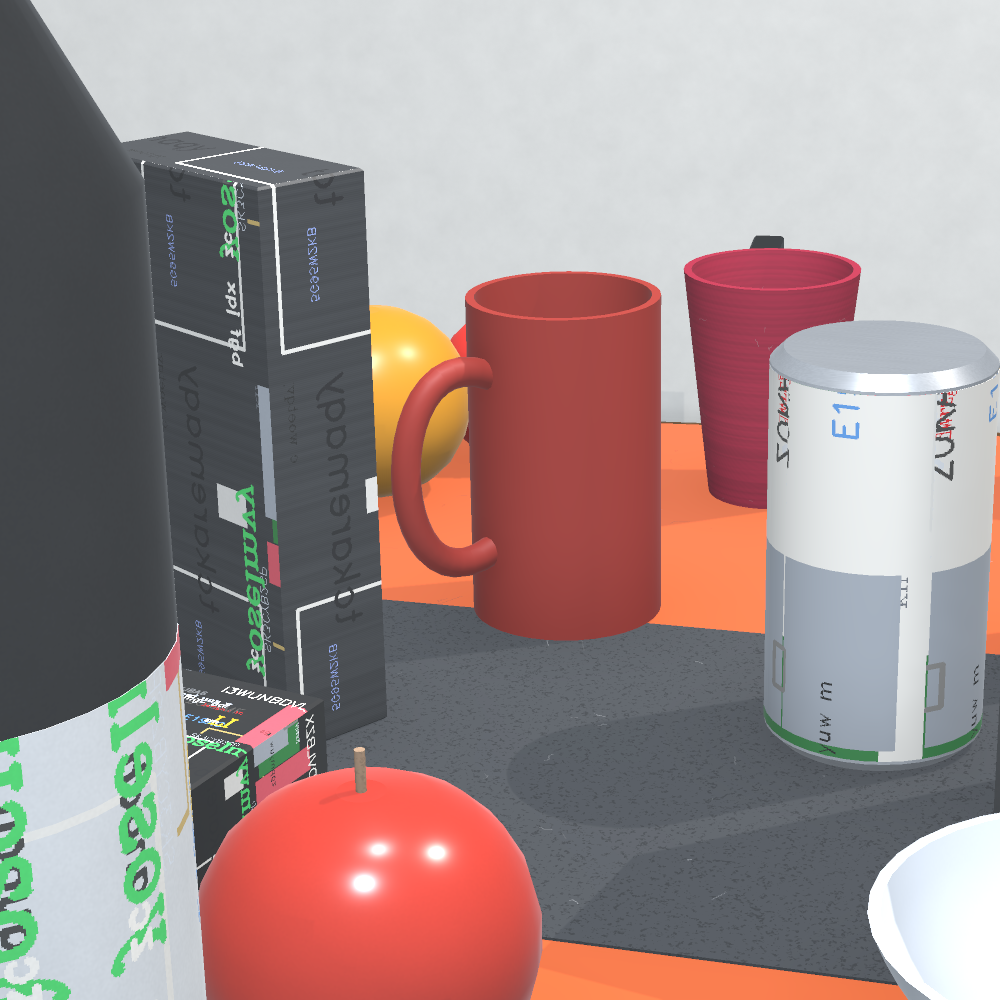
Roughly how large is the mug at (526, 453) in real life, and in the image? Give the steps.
Real size ≈ 12.6 cm
Edge pixels: (526, 274), (526, 636)
Apparent size = 636 - 274 = 362 px
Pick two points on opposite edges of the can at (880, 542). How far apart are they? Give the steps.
Real size ≈ 13.3 cm
Edge pixels: (876, 770), (885, 320)
Apparent size = √((885 - 876)² + (770 - 320)²) = 450 px
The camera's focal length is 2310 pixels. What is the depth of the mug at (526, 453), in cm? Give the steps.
Distance = focal length × real size / apparent size = 2310 × 12.6 / 362 = 80.4 cm
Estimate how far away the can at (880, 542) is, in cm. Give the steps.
Distance = focal length × real size / apparent size = 2310 × 13.3 / 450 = 68.3 cm
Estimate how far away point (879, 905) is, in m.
0.541
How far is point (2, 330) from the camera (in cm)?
33.7
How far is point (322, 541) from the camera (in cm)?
68.9
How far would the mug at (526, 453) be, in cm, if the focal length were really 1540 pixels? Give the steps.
Distance = focal length × real size / apparent size = 1540 × 12.6 / 362 = 53.6 cm
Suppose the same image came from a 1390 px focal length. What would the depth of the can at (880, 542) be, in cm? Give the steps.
Distance = focal length × real size / apparent size = 1390 × 13.3 / 450 = 41.1 cm
